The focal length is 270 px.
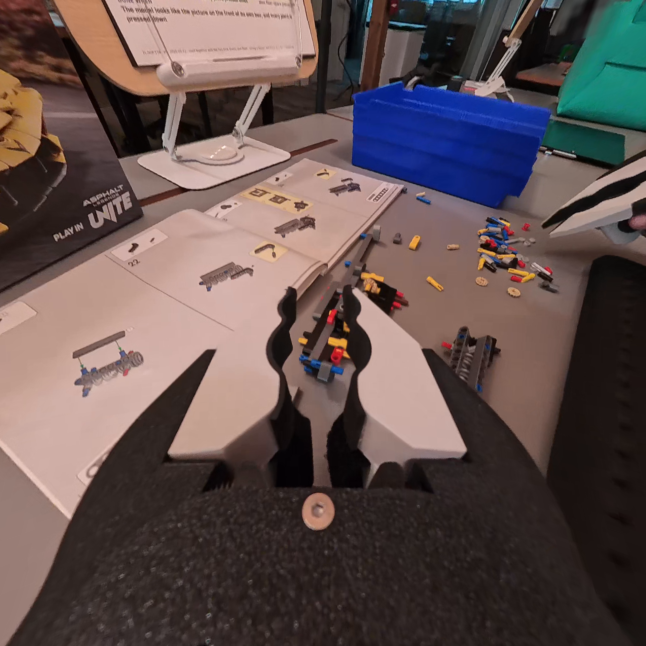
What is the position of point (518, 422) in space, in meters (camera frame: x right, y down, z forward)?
(0.145, 0.073, 0.201)

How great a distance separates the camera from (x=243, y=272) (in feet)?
0.889

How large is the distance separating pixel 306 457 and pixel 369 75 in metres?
4.859

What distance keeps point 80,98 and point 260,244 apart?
0.668 ft

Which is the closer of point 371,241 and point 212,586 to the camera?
point 212,586

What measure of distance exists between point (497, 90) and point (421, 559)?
1643mm

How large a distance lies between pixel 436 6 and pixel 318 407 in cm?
734.7

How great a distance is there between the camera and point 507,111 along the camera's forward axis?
0.491m

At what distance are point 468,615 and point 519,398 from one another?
0.724 ft

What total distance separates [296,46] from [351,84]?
5.600m

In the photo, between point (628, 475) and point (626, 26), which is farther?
point (626, 26)

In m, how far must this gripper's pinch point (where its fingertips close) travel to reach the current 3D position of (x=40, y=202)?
0.293

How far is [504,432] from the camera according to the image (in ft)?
0.224

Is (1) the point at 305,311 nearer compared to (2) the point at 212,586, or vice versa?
(2) the point at 212,586

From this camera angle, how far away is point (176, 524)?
4.8 cm

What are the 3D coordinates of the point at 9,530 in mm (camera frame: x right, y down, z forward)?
(-164, 108, 142)

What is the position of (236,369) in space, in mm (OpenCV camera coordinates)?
(-28, 15, 86)

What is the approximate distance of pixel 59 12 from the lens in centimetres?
24.2

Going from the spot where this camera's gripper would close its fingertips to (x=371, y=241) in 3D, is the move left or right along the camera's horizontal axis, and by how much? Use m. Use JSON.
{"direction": "right", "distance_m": 0.062}

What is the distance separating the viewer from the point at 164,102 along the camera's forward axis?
6.536 feet

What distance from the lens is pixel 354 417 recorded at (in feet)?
0.250

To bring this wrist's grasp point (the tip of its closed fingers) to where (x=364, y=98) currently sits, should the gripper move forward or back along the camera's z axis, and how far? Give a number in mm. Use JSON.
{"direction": "forward", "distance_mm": 304}

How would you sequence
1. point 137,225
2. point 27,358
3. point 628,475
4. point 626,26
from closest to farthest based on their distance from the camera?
point 628,475 → point 27,358 → point 137,225 → point 626,26

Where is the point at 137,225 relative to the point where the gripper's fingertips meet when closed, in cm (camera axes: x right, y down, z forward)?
(-22.7, -10.5, 17.9)

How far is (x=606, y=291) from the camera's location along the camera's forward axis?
281 millimetres

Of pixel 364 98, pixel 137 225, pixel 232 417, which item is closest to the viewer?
pixel 232 417

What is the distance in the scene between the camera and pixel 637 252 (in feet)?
1.214
